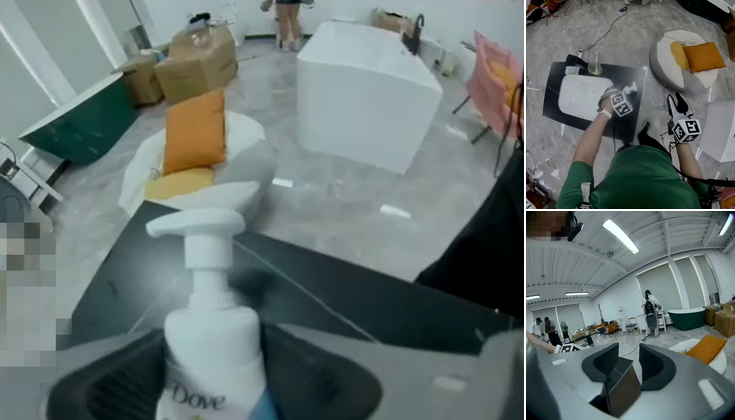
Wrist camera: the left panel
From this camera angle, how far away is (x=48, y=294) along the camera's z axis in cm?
78.7

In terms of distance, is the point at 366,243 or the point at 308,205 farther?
the point at 308,205

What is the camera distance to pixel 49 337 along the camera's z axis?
2.059 ft

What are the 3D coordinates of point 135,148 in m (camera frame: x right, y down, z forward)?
(-1.100, -0.582, 1.531)

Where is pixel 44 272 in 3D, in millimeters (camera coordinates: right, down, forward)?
(-1553, 438, 871)

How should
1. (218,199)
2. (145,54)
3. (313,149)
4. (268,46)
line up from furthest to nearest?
(268,46)
(145,54)
(313,149)
(218,199)

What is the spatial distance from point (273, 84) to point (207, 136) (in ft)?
4.515

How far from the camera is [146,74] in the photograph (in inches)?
65.06

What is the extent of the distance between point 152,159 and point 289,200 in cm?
83.7

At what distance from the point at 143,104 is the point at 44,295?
86.58 inches

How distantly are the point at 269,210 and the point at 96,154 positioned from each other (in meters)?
1.731

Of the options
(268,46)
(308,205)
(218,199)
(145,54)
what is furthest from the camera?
(268,46)

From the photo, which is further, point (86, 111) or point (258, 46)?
point (258, 46)

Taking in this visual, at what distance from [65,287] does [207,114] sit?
4.625 feet

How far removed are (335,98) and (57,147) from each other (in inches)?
82.01

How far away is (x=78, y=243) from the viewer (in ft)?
3.308

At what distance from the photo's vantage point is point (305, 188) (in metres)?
1.146

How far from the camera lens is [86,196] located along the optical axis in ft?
4.111

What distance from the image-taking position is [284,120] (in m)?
1.561

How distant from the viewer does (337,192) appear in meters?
1.115

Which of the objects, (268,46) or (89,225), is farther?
(268,46)

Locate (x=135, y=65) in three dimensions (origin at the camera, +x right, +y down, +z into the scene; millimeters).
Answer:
(-1185, -1527, 1563)

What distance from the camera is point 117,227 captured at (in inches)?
41.86
